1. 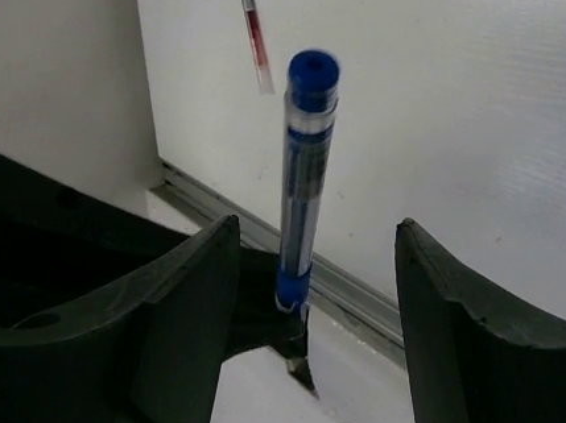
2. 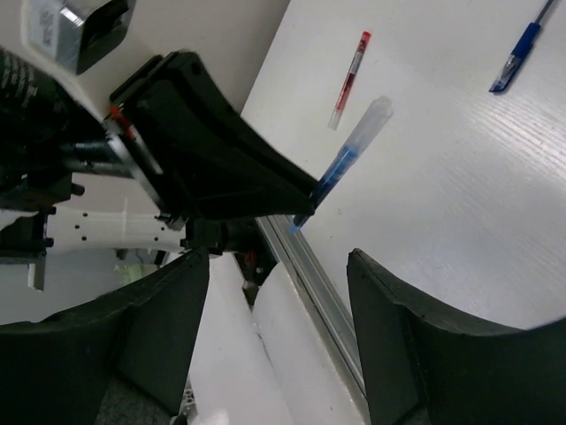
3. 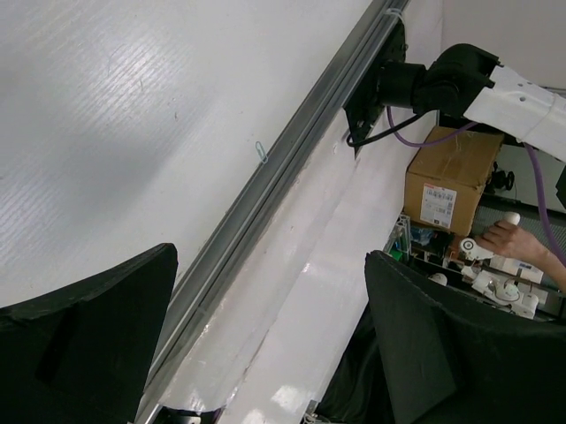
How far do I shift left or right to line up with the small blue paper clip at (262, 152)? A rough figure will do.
17 mm to the left.
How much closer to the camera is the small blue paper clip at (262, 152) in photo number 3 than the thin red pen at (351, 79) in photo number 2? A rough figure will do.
149 mm.
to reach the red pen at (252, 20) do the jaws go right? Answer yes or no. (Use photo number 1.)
No.
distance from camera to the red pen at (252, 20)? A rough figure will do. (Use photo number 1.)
513 mm.
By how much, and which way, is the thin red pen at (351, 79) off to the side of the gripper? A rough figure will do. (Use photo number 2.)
92 mm to the right.
